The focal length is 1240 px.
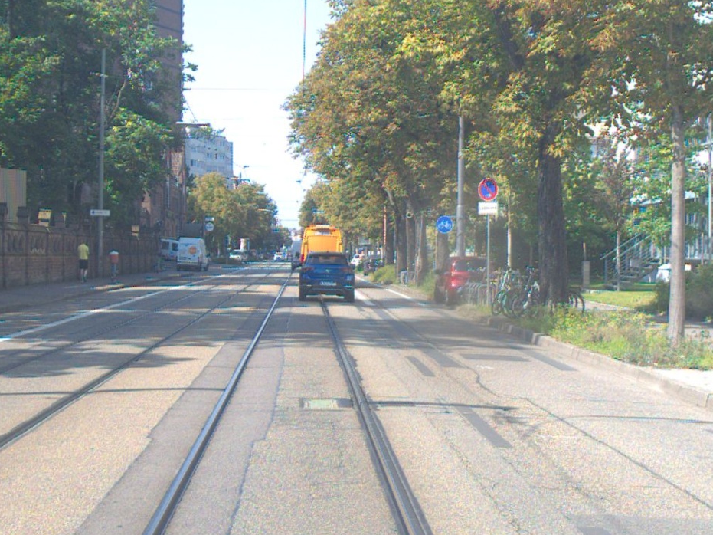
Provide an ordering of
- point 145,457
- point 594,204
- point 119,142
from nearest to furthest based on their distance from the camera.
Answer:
point 145,457
point 594,204
point 119,142

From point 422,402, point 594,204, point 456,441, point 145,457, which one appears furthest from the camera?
point 594,204

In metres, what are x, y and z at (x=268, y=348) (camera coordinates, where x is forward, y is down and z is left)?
(20.39, 1.27, 1.46)

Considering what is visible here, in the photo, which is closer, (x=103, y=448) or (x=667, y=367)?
(x=103, y=448)

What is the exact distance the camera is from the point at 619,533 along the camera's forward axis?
23.2ft

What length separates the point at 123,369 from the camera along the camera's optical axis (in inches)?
653

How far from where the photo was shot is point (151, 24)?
70.1m

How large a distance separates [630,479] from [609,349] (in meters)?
11.1

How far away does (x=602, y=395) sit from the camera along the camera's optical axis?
14595mm

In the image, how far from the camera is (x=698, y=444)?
1105 centimetres

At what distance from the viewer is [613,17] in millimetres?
17977

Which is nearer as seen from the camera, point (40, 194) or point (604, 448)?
point (604, 448)

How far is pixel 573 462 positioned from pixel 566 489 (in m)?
1.17

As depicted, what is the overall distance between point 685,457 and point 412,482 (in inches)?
112

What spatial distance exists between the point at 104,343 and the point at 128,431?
34.1 feet

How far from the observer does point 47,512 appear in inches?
288

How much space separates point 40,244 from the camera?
48607 millimetres

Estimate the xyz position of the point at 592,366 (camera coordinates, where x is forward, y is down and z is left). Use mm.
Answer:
(19340, 1463, -3666)

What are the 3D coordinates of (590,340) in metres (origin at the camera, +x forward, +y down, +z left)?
(21.74, 1.22, -4.09)

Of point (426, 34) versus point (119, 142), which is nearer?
point (426, 34)

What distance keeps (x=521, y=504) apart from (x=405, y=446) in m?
2.27

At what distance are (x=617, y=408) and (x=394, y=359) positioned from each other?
18.5 ft

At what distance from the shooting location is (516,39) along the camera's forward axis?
24.9 m
